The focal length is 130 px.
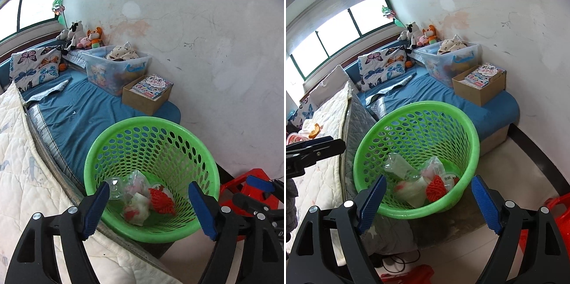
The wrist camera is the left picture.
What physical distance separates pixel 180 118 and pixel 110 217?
33.56 inches

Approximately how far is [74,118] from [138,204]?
0.567 m

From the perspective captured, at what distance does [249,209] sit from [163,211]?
0.262 m

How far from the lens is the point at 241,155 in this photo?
0.711 m

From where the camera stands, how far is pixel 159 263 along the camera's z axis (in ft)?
0.425

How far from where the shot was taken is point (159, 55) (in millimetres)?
741

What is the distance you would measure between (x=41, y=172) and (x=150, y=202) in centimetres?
28.8

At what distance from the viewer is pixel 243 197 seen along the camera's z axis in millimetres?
116

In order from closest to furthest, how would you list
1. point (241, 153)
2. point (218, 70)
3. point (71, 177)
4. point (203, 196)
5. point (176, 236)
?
point (203, 196) → point (176, 236) → point (71, 177) → point (218, 70) → point (241, 153)

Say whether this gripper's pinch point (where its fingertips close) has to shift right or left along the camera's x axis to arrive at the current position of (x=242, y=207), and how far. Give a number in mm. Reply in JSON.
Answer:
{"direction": "right", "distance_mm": 115}

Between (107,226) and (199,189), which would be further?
(107,226)

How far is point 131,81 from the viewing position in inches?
30.92

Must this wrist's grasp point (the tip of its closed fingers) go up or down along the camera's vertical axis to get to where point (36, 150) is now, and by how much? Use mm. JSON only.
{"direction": "up", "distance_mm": 29}

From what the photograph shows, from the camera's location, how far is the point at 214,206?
74mm

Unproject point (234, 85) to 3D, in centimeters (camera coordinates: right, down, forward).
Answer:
(48.6, -31.1, 54.4)

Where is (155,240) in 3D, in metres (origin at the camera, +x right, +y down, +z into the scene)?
(0.018, 0.145, 0.161)

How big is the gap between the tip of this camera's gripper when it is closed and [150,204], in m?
0.257

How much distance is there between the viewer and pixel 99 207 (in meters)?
0.088

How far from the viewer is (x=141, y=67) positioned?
30.31 inches

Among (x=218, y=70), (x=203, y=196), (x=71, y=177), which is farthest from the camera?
(x=218, y=70)

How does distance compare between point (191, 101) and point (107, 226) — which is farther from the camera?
point (191, 101)

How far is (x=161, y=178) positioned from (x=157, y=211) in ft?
0.473

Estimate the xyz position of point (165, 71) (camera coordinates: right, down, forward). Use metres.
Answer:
(0.146, -0.463, 0.789)

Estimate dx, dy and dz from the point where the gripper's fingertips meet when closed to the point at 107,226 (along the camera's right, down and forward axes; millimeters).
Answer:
(-58, 83, 39)

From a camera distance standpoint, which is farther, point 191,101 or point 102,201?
point 191,101

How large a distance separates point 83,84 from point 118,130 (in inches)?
32.35

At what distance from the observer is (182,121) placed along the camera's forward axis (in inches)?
36.04
